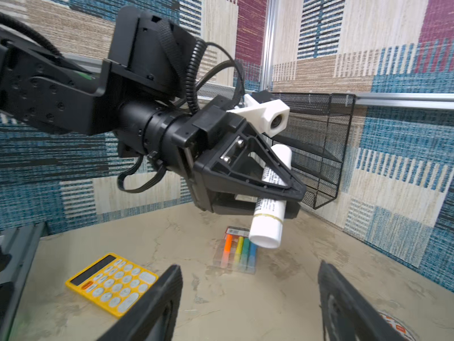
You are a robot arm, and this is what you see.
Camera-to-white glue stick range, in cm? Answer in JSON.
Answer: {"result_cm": 14.3}
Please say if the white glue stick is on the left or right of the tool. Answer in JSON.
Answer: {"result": "right"}
